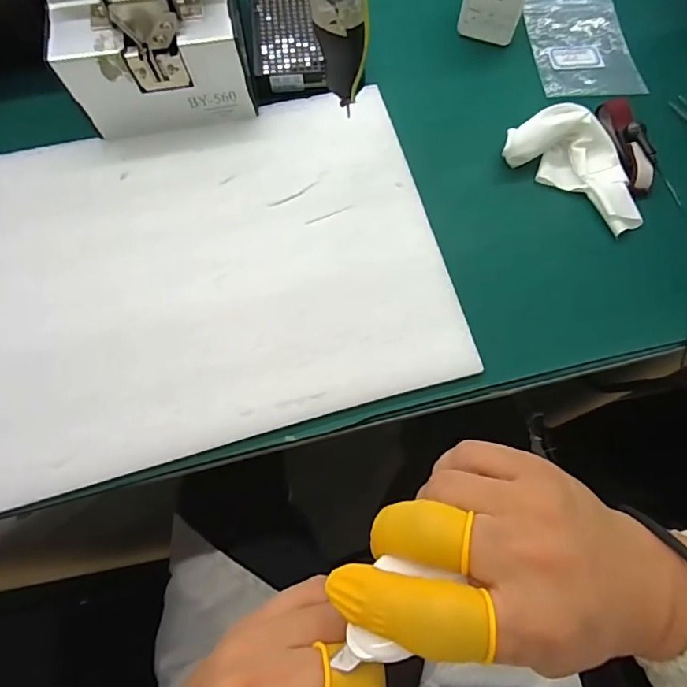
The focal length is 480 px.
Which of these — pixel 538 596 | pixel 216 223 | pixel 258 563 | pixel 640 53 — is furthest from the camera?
pixel 258 563

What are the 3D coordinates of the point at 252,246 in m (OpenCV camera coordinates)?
(-0.065, -0.073, 0.353)

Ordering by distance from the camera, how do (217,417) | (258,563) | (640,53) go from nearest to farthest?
1. (217,417)
2. (640,53)
3. (258,563)

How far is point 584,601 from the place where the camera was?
177 millimetres

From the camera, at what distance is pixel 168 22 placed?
31.8cm

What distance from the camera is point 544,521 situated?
189mm

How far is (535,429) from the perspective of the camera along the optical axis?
3.082ft

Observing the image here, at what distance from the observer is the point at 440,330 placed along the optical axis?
32.5 cm

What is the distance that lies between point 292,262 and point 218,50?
15.8 cm

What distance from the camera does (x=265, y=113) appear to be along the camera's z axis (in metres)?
0.391

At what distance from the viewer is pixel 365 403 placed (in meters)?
0.317

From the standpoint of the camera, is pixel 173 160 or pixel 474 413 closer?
pixel 173 160

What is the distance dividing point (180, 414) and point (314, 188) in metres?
0.187

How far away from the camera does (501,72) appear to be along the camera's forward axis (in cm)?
41.3

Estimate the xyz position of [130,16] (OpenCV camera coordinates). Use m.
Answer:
(-0.142, -0.220, 0.316)

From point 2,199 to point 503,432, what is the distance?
1.640ft

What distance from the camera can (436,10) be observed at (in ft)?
1.420

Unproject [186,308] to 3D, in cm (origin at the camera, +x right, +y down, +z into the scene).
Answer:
(-10.6, -2.6, 34.1)

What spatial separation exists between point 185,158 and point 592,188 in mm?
325

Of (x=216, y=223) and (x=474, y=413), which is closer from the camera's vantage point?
(x=216, y=223)

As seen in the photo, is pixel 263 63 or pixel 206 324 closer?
pixel 206 324

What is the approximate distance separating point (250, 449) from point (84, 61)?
282 millimetres

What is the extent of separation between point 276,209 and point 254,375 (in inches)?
5.06
